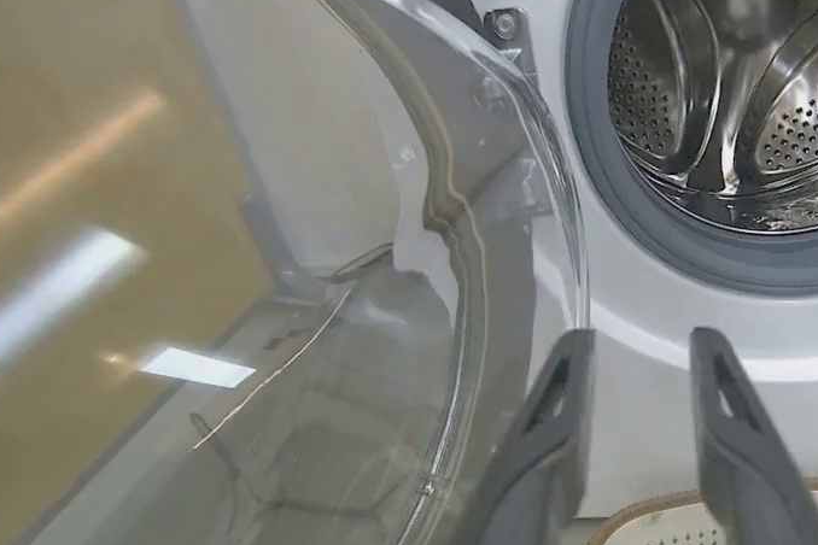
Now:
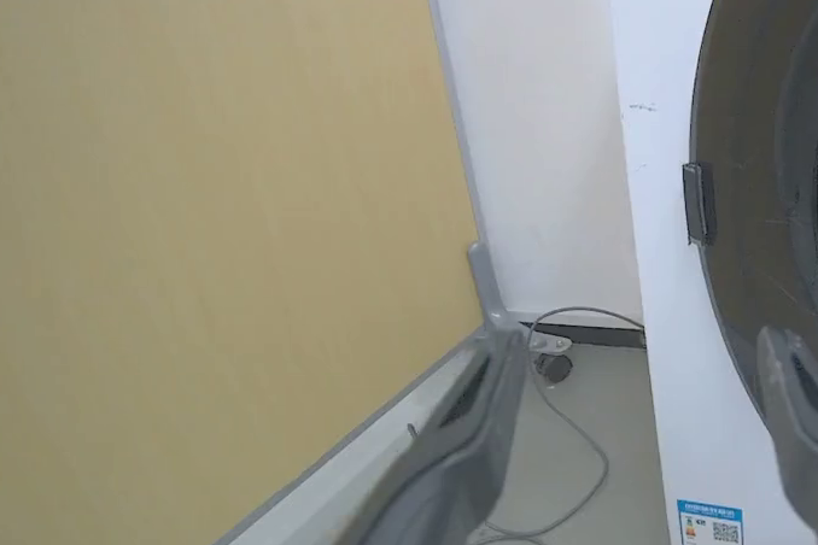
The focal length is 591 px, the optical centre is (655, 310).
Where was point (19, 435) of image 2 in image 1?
out of view
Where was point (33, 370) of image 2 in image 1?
out of view
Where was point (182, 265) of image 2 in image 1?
out of view
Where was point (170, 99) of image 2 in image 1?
out of view
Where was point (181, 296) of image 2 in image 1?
out of view
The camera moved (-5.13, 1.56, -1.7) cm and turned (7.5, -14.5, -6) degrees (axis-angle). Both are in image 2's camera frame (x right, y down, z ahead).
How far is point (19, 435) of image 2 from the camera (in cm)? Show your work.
Same point in image 1: out of view, so can't triangulate
Estimated depth ≈ 54.8 cm
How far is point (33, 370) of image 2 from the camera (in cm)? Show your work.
Same point in image 1: out of view, so can't triangulate
Estimated depth ≈ 55.3 cm
